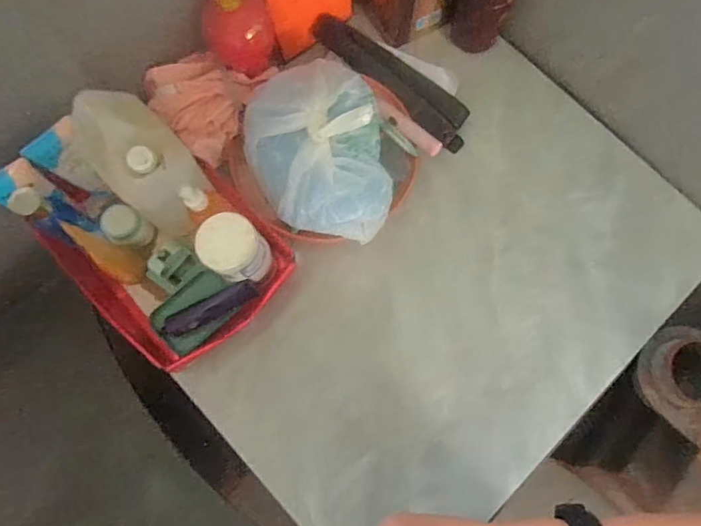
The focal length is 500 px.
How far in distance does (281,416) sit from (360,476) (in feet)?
0.478

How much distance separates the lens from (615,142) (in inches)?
32.85

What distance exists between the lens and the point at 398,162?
2.581ft

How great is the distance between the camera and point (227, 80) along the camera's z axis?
30.13 inches

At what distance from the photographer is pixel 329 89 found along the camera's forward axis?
687mm

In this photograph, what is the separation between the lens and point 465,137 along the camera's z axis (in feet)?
2.751

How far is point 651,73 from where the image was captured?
28.62 inches

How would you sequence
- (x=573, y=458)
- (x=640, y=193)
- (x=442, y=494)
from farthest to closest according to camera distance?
1. (x=573, y=458)
2. (x=640, y=193)
3. (x=442, y=494)

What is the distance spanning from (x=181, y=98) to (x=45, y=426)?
0.623 meters

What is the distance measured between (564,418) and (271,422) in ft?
1.449

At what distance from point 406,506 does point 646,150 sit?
69.5 centimetres

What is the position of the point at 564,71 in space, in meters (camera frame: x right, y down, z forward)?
(0.362, -0.324, 0.820)

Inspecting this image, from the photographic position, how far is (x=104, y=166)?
631 millimetres

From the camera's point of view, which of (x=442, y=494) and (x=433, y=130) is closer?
(x=442, y=494)

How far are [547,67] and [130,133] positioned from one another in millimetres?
667

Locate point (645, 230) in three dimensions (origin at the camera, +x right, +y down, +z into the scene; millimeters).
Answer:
(480, -53, 789)

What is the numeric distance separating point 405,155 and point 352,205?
0.145 meters

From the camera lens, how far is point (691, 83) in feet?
2.275

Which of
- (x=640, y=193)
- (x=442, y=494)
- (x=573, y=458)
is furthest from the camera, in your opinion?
(x=573, y=458)

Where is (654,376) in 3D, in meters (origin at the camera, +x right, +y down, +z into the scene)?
(0.467, 0.173, 0.748)

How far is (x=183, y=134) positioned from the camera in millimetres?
762

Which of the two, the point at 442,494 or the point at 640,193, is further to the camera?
the point at 640,193

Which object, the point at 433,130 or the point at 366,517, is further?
the point at 433,130
